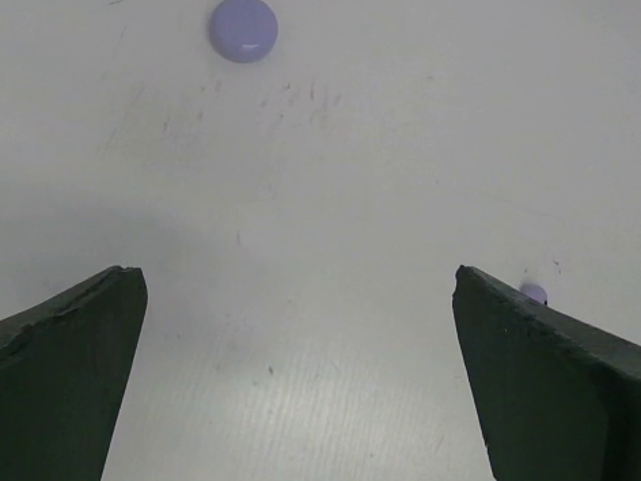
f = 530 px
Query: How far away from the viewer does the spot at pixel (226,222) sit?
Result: 368 millimetres
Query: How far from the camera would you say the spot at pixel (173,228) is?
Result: 359 millimetres
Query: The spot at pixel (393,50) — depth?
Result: 420 millimetres
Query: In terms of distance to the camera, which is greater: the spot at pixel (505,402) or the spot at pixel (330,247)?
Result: the spot at pixel (330,247)
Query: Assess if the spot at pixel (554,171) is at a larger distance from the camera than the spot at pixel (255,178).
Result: yes
